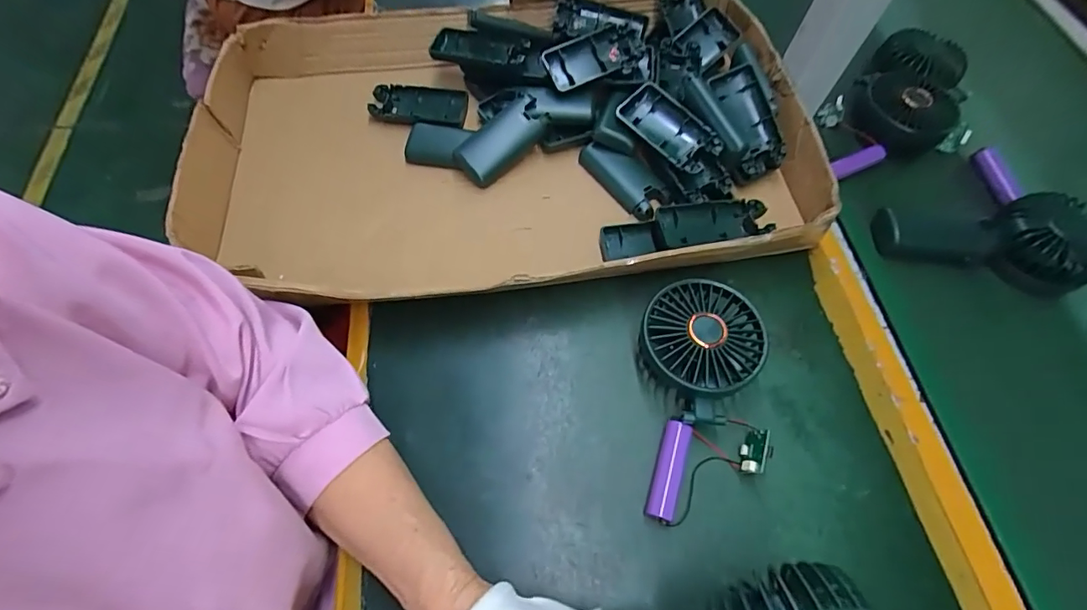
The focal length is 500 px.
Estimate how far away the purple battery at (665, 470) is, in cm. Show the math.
Edge pixels: (679, 419), (657, 519)
Actual size ~ 7.1 cm
Size in pixels = sqrt((679 - 657)**2 + (519 - 419)**2) = 102 px
Depth = focal length * actual size / size in pixels = 500 * 7.1 / 102 = 34.8 cm
